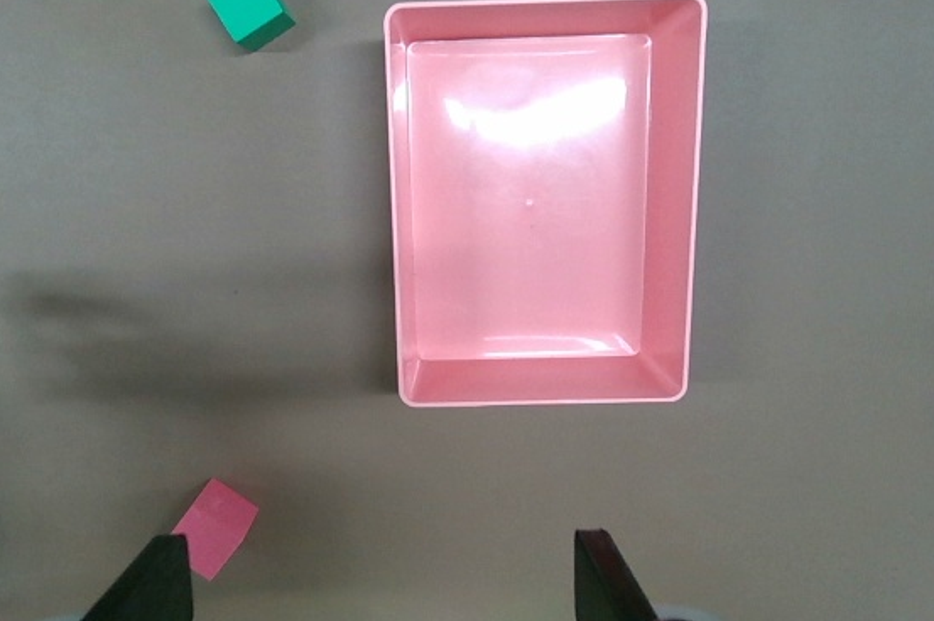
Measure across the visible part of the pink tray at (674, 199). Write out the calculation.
Real size ~ 32.5 cm
Edges: (543, 0), (557, 401)
Size in pixels = sqrt((557 - 543)**2 + (401 - 0)**2) = 401 px
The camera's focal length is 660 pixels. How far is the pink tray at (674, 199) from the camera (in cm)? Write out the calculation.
Depth = focal length * real size / size in pixels = 660 * 32.5 / 401 = 53.5 cm
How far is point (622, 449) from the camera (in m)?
0.661
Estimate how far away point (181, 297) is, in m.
0.641
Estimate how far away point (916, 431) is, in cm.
64.5
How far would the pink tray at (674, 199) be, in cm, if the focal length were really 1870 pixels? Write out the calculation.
Depth = focal length * real size / size in pixels = 1870 * 32.5 / 401 = 151.6 cm
